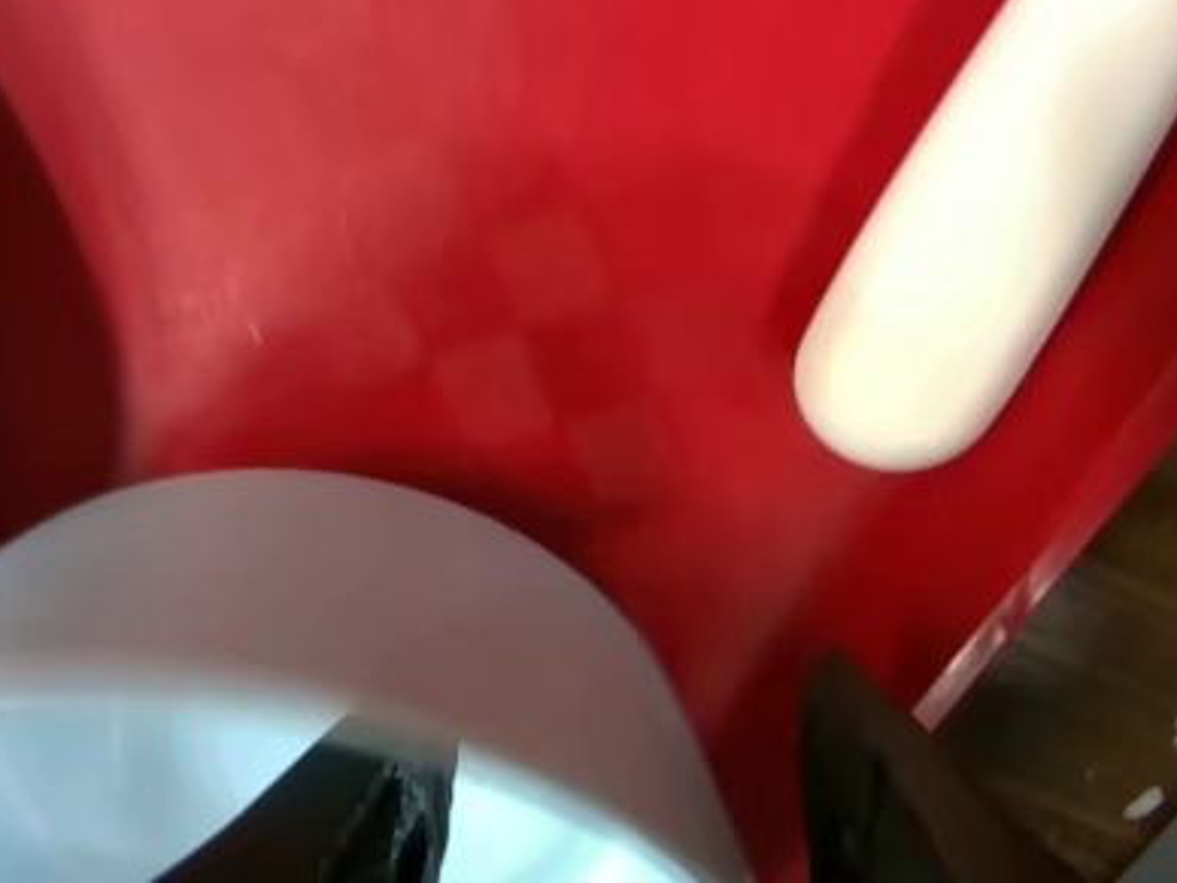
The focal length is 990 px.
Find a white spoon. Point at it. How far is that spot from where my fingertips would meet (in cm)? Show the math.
Where the fingertips would meet: at (625, 695), depth: about 9.5 cm
White spoon: at (1078, 125), depth: about 9.0 cm
Forward = object depth - fingertip depth = 9.0 - 9.5 = -0.5 cm
Right of the fingertips: about 4.2 cm
Down from the fingertips: about -5.4 cm
Total distance = sqrt(forward^2 + right^2 + down^2) = sqrt((-0.5)^2 + 4.2^2 + (-5.4)^2) = 6.9 cm
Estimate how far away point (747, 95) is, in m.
0.101
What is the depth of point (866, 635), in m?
0.119
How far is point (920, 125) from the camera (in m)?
0.100
